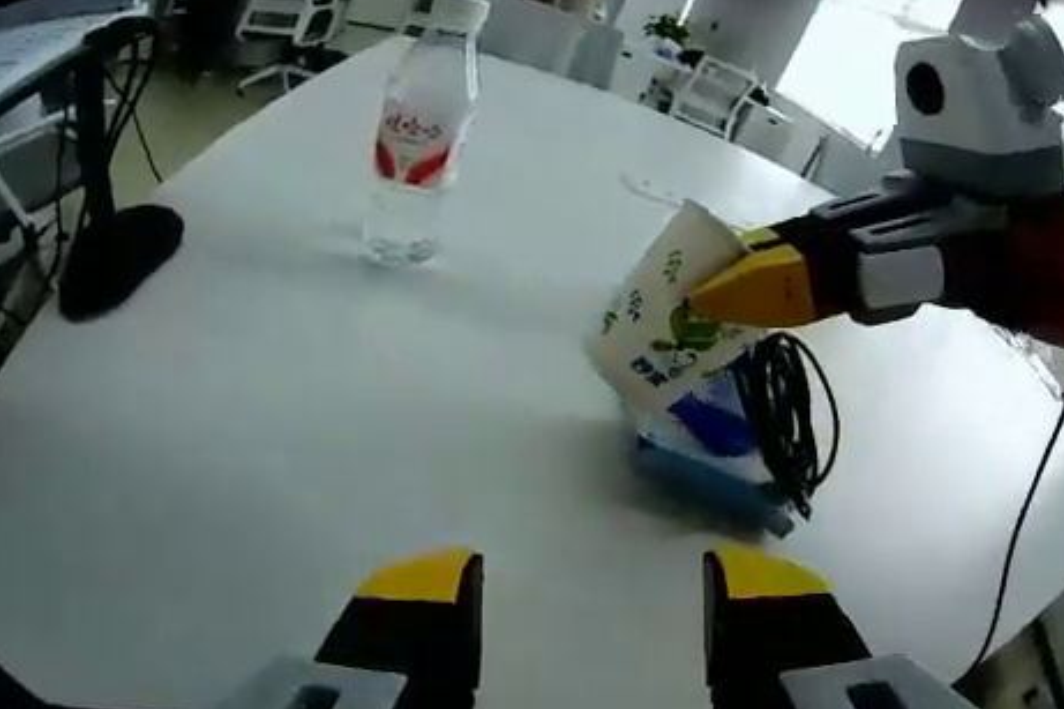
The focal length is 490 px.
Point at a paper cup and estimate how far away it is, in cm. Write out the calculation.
Position in the image: (654, 347)
Edge pixels: (629, 277), (733, 358)
Apparent size = sqrt((733 - 629)^2 + (358 - 277)^2) = 132 px
Physical size: about 5.4 cm
Distance = focal length * physical size / apparent size = 490 * 5.4 / 132 = 20.0 cm
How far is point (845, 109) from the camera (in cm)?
316.0
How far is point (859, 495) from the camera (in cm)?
30.4
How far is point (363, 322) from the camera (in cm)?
25.2
